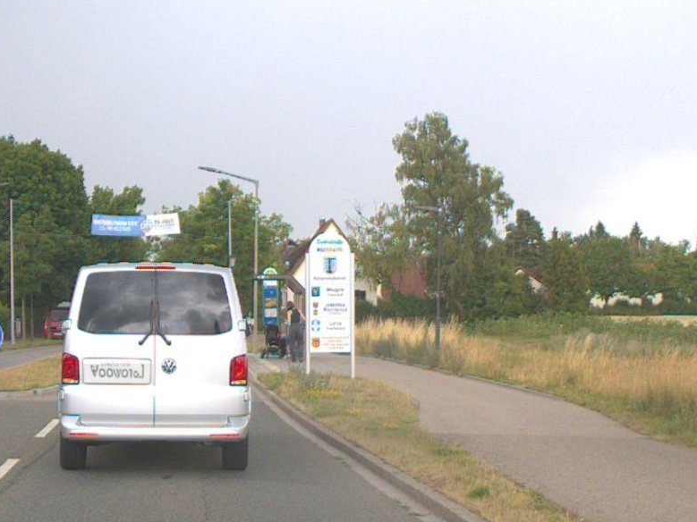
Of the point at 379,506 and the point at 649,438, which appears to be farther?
the point at 649,438

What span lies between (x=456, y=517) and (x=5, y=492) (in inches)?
159

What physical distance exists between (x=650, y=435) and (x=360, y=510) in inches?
326

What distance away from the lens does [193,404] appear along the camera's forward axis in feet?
43.2

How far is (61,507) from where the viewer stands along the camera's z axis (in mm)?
11186

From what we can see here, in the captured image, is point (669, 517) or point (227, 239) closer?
point (669, 517)

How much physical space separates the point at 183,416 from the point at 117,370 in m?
0.73

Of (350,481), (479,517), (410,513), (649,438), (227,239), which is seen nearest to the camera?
(479,517)

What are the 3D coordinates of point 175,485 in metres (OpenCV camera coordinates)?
(-1.54, 1.92, 12.78)

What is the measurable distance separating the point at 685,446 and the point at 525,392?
10.4 meters

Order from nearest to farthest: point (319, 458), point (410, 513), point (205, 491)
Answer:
1. point (410, 513)
2. point (205, 491)
3. point (319, 458)

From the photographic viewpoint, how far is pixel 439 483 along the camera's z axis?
41.1ft

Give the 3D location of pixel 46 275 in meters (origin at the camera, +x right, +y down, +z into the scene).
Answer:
(-15.86, 0.74, 74.76)

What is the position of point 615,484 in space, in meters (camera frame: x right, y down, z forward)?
(2.37, 1.91, 13.14)

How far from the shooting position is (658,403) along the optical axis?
829 inches

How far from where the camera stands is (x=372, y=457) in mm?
14716

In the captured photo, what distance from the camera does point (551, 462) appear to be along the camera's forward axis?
14.9 meters

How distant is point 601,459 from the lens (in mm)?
15429

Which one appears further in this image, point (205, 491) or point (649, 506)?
point (205, 491)

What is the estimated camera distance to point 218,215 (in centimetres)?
7645

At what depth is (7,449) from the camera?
1590 cm

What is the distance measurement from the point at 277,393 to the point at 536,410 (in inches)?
211

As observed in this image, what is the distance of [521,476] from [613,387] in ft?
37.9
